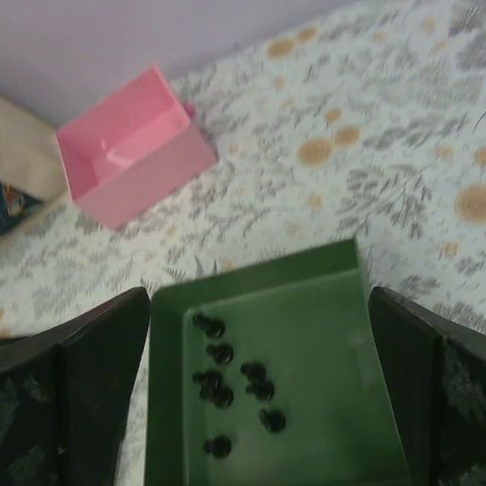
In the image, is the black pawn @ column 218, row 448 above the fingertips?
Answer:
No.
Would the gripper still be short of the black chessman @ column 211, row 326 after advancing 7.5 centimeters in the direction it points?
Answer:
Yes.
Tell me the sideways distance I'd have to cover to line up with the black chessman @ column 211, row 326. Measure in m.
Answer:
Left: 0.048 meters.
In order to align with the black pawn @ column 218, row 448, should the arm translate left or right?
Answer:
Left.
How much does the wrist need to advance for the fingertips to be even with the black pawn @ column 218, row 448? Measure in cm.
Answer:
0.6 centimeters.
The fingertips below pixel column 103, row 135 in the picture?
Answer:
Yes.
